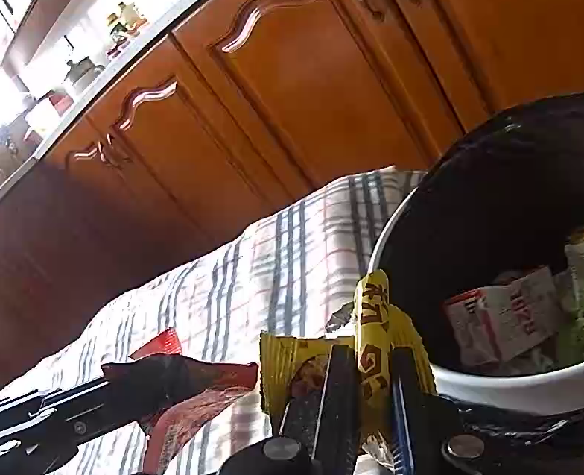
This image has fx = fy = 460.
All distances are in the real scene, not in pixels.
Q: Can you measure the spot at 376,177 to the spot at 67,269?
A: Approximately 133.1cm.
Q: Can you measure the spot at 385,257 to the spot at 22,69?
A: Approximately 234.1cm.
Q: Can you measure the spot at 155,94 to the spot at 41,279?
A: Approximately 77.9cm.
Q: depth from camera for the spot at 376,177
A: About 41.6cm.
Q: Does the spot at 41,279 sit beyond the 250cm mark from the camera? Return a boolean.
A: False
